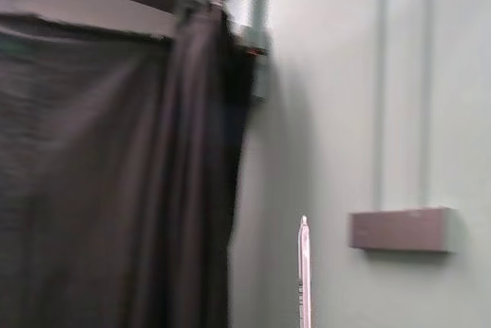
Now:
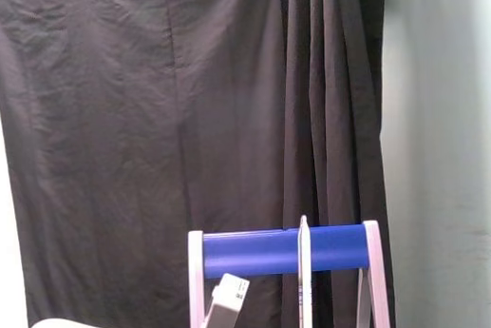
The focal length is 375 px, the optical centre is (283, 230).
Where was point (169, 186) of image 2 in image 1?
[6, 261]
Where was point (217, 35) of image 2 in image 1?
[87, 120]
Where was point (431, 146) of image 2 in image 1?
[274, 254]
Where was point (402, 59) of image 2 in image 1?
[258, 173]
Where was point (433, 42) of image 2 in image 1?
[281, 171]
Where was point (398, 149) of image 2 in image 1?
[248, 247]
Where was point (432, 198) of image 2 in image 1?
[271, 298]
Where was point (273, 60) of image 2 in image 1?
[141, 155]
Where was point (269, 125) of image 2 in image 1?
[129, 214]
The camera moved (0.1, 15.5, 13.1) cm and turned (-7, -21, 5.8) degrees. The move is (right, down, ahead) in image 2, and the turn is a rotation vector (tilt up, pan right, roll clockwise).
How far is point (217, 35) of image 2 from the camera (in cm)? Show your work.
Same point in image 1: (87, 120)
Lens distortion: small
Corrected for the turn = (87, 120) rotated by (7, 21, -5.8) degrees = (224, 96)
Shift in y = 96 - 35 = 61 px
Pixels from centre = 96 - 230 = -134 px
Depth = (focal length * move down - pixels from centre * move ahead) / shift = (375 * 15.5 - (-134) * 13.1) / 61 = (5812.5 - (-1755.4)) / 61 = 7567.9 / 61 = 124.1 cm
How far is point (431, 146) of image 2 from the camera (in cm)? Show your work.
Same point in image 1: (274, 254)
Lens distortion: small
Corrected for the turn = (274, 254) rotated by (7, 21, -5.8) degrees = (417, 201)
Shift in y = 201 - 146 = 55 px
Pixels from centre = 201 - 230 = -29 px
Depth = (focal length * move down - pixels from centre * move ahead) / shift = (375 * 15.5 - (-29) * 13.1) / 55 = (5812.5 - (-379.9)) / 55 = 6192.4 / 55 = 112.6 cm
